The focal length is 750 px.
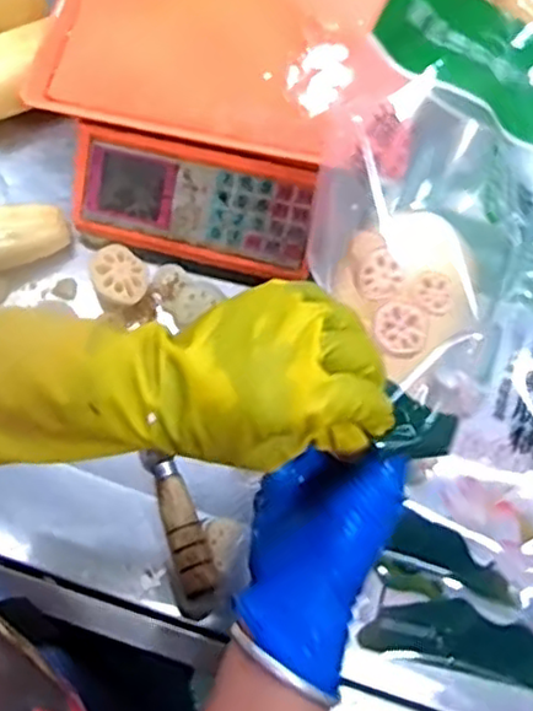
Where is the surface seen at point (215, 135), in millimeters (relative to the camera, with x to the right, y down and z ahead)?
(-39, -167, 552)

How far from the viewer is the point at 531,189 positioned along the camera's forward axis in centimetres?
47.0

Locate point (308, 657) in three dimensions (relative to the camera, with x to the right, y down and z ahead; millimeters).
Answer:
(19, 146, 401)

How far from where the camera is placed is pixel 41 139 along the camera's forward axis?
25.96 inches

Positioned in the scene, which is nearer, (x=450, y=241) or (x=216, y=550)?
(x=450, y=241)

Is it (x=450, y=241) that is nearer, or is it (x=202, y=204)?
(x=450, y=241)

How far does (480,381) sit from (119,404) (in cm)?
36.0

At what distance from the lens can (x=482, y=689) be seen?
567 mm

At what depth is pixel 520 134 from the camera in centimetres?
47.5

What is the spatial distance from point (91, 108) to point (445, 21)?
0.268 metres

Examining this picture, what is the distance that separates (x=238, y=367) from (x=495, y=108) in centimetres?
25.5

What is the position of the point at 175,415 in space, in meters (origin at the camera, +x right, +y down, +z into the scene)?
(-0.044, 0.026, 0.359)

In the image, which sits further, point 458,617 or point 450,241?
point 458,617

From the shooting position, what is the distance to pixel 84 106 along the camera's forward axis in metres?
0.553

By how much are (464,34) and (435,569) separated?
37.3 cm

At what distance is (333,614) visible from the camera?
0.407m

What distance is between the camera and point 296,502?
42.8cm

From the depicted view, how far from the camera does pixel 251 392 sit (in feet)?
1.133

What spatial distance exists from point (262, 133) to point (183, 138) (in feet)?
0.201

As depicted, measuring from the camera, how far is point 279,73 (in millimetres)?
562
